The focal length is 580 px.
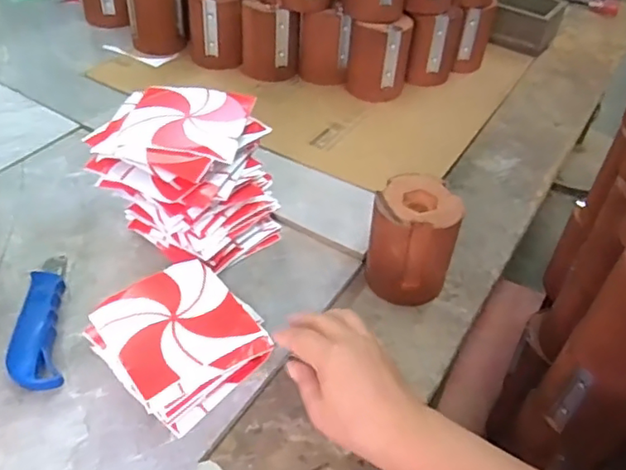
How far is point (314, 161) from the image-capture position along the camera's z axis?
2.264 ft

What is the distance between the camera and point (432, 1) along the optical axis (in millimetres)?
773

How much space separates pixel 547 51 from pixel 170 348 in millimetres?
828

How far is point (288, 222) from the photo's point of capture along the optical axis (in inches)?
23.74

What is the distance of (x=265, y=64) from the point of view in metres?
0.813

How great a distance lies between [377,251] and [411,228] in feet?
0.164

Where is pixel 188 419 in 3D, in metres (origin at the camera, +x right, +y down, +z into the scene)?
(-0.094, 0.139, 0.439)

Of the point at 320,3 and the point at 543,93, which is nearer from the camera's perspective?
the point at 320,3

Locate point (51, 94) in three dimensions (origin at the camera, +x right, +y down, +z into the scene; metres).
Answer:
(-0.342, -0.184, 0.760)

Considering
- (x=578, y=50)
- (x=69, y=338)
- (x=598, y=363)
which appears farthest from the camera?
(x=578, y=50)

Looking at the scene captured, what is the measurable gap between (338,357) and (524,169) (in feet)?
1.464

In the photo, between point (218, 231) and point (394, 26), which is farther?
point (394, 26)

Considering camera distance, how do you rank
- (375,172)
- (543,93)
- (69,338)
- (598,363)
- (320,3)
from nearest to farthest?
(598,363) < (69,338) < (375,172) < (320,3) < (543,93)

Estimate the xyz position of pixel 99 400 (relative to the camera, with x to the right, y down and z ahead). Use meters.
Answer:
(-0.165, 0.128, 0.449)

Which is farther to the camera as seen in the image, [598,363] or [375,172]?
[375,172]

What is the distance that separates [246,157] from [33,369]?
0.826 feet

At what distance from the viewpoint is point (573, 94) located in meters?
0.855

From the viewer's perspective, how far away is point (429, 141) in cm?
74.5

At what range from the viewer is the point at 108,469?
41.1cm

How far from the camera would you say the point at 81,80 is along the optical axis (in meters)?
0.794

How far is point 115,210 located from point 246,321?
0.755ft

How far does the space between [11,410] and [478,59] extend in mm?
767

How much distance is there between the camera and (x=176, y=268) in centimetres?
50.7
